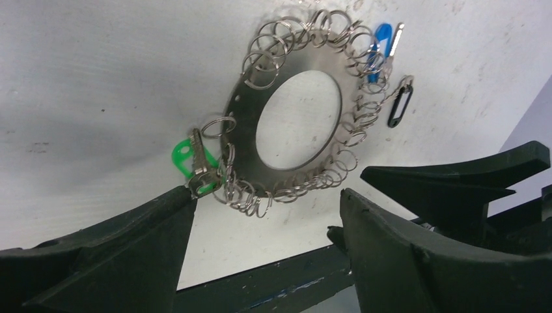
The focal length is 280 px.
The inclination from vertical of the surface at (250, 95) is 88 degrees.
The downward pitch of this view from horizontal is 42 degrees.
